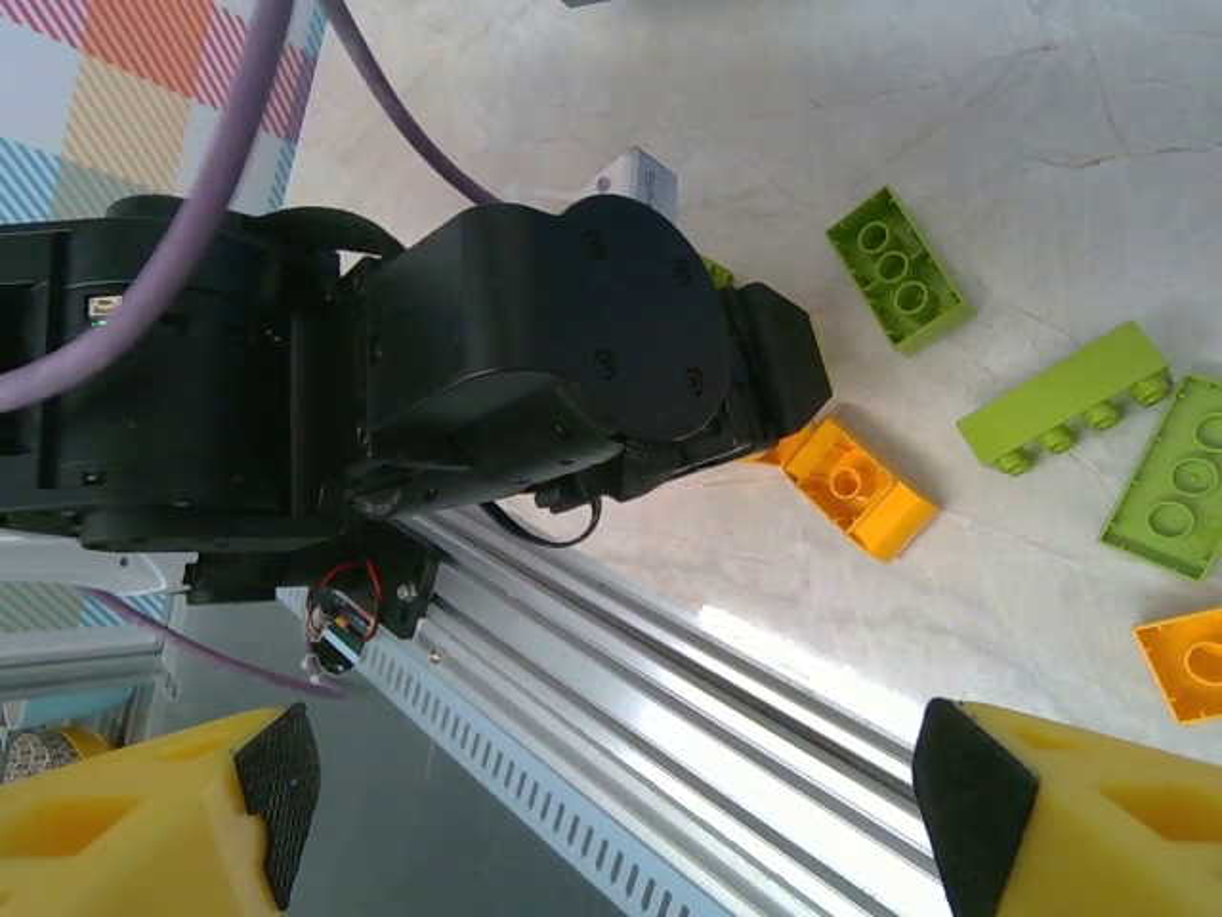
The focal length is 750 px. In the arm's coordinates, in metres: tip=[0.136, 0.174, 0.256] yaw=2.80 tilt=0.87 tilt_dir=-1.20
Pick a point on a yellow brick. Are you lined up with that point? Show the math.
Yellow brick: pixel (860, 488)
Spot straight below the gripper: (1010, 630)
Offset right in the picture ≈ -0.047 m
Offset up in the picture ≈ 0.058 m
Picture right, in the arm's axes = (cos(yaw), sin(yaw)) = (cos(2.80), sin(2.80)) = (-0.942, 0.335)
Picture up, in the arm's axes = (-sin(yaw), cos(yaw)) = (-0.335, -0.942)
Move = offset right × picture right + offset up × picture up = -0.047 × (-0.942, 0.335) + 0.058 × (-0.335, -0.942) = (0.025, -0.070) m
New position = tip + move = (0.136, 0.174) + (0.025, -0.070) = (0.161, 0.104) m
Length of the move = √(0.025² + (-0.070)²) = 0.074 m
Lined up (within 0.02 m)? 0.074 ≥ 0.02, so no
